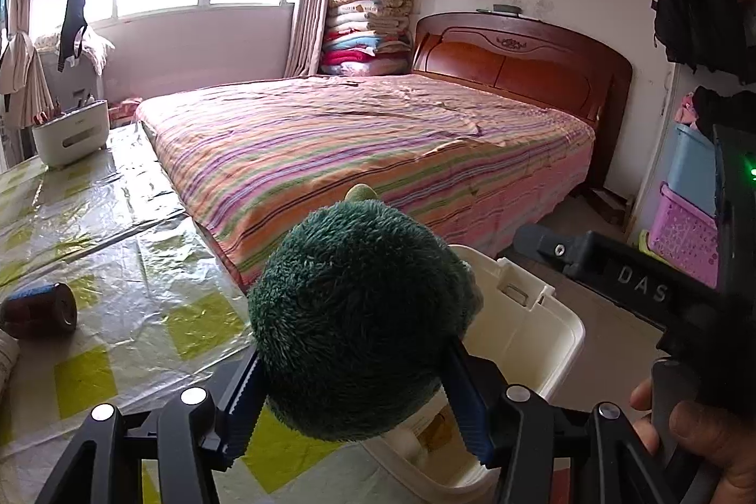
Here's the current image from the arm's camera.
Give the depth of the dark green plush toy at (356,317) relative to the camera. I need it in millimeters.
89 mm
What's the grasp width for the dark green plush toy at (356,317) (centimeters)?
6.7 cm
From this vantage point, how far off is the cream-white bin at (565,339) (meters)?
0.244 m
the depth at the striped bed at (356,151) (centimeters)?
54.0 cm
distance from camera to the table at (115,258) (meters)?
0.282 m
